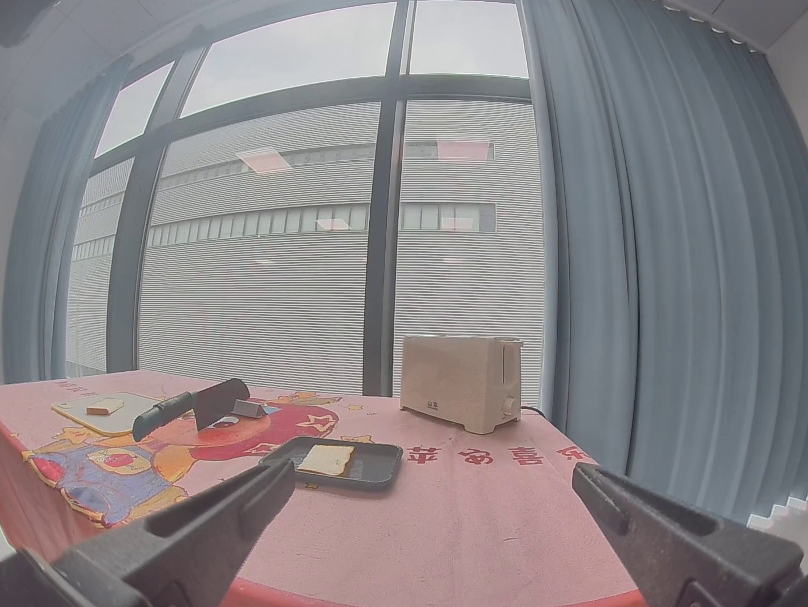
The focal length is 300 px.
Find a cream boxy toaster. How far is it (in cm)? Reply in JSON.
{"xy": [464, 382], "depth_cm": 50.4}
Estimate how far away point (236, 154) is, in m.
1.195
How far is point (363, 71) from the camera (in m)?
1.165
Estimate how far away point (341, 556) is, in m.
0.184
